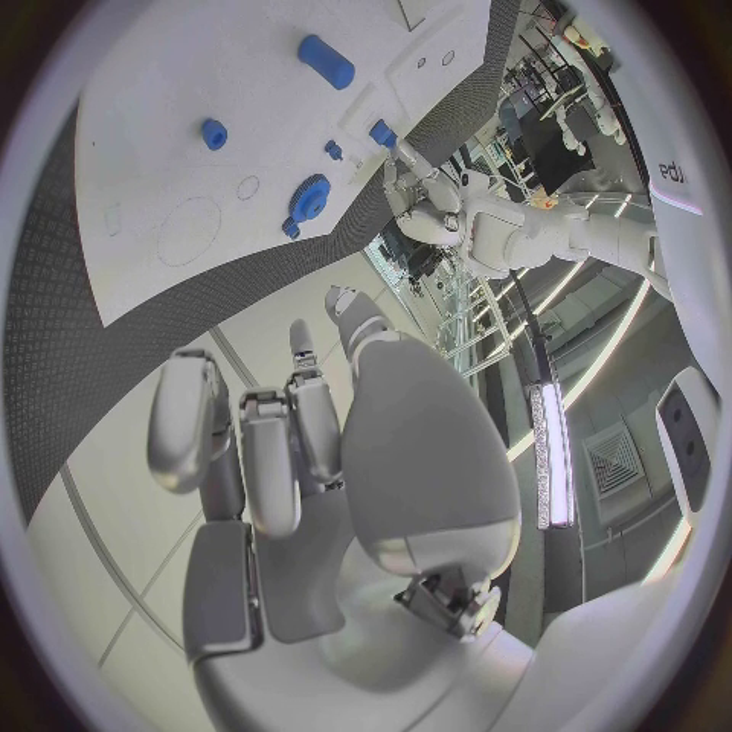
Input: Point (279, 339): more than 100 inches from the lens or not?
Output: No
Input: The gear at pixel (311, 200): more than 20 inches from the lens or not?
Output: No
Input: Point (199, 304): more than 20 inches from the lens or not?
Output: No
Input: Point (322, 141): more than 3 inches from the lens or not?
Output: Yes
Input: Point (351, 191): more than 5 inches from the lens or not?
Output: Yes
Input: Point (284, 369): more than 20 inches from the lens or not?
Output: Yes
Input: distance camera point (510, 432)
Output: I'd estimate 87.5 inches.
